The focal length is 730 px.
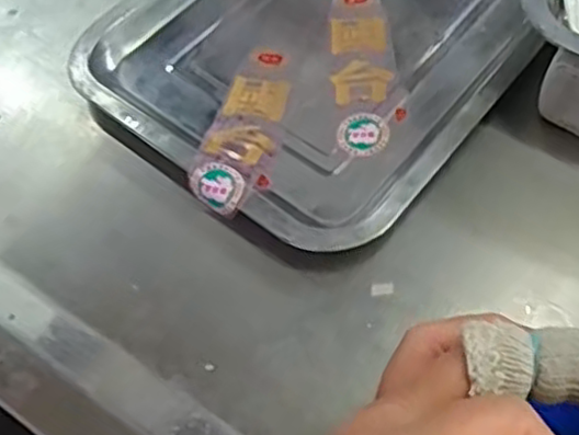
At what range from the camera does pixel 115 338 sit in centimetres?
34.3

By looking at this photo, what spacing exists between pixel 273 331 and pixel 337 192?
0.246 feet

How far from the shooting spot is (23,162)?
394mm

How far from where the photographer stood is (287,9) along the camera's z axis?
16.89 inches

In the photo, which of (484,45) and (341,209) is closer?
(341,209)

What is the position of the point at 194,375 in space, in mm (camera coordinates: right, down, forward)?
(-39, 67, 330)

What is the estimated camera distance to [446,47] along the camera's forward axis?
39.8 centimetres

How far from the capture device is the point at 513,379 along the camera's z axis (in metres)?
0.211

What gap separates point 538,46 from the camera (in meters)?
0.366

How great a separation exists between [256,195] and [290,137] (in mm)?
48

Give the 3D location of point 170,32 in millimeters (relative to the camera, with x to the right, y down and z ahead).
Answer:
(-66, -106, 422)

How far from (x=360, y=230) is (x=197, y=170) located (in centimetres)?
8.4

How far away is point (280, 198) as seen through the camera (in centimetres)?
35.4

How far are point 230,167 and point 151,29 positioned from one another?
4.38 inches

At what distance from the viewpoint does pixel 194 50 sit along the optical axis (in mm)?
420

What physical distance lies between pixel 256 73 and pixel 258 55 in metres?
0.013

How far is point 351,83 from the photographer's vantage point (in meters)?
0.396

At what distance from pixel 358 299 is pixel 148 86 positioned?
16.9 centimetres

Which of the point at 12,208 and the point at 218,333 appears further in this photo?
the point at 12,208

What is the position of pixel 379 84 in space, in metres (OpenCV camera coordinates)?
(0.050, -0.073, 0.393)
